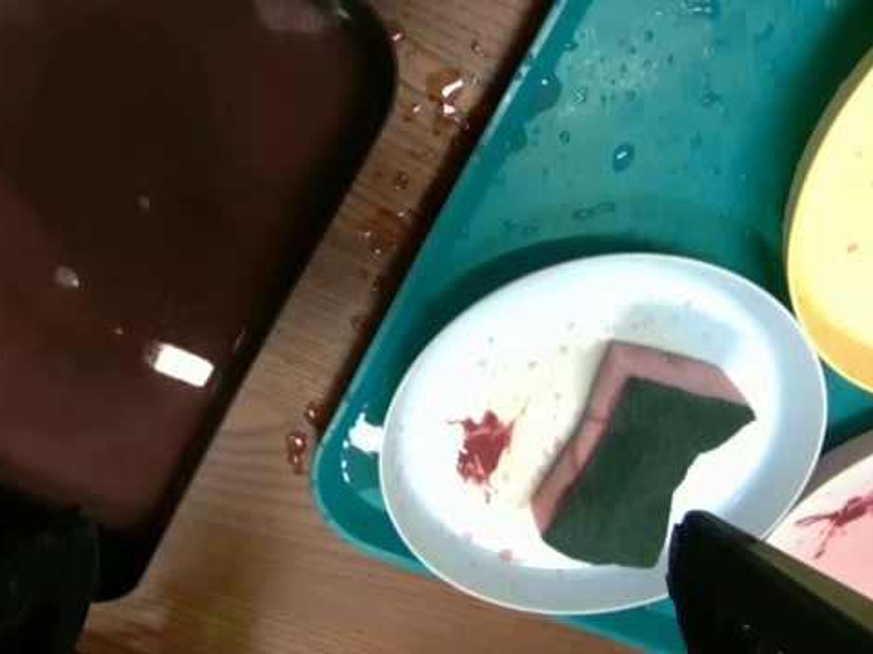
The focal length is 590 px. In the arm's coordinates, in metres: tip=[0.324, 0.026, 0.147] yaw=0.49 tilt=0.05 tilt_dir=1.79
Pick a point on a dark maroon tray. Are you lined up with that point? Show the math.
Dark maroon tray: pixel (84, 157)
Spot straight below the gripper: (377, 256)
Gap right in the picture: about -0.109 m
Gap up in the picture: about 0.039 m
Picture right, in the arm's axes = (cos(yaw), sin(yaw)) = (cos(0.49), sin(0.49)) = (0.882, 0.471)
Picture up, in the arm's axes = (-sin(yaw), cos(yaw)) = (-0.471, 0.882)
Move = gap right * picture right + gap up * picture up = -0.109 * (0.882, 0.471) + 0.039 * (-0.471, 0.882) = (-0.115, -0.017) m
Goal = tip + move = (0.324, 0.026) + (-0.115, -0.017) = (0.209, 0.009) m
Length of the move = sqrt((-0.115)^2 + (-0.017)^2) = 0.116 m
Lined up (within 0.02 m)? 0.116 >= 0.02, so no
